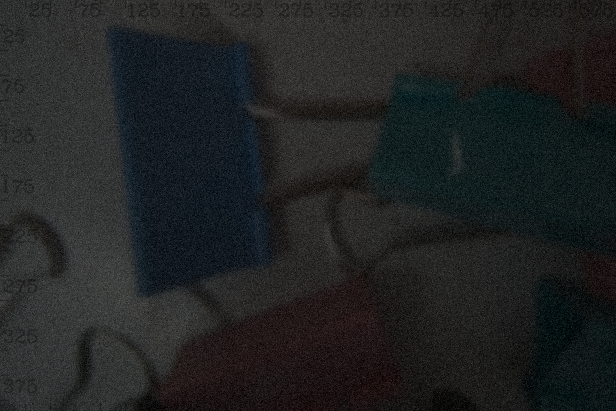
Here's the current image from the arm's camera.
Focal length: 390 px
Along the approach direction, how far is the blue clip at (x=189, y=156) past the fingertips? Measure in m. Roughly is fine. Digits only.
0.02

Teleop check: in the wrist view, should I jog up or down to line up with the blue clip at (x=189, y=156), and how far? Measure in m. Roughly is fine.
up 0.05

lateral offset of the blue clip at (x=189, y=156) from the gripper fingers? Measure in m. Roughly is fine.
left 0.02

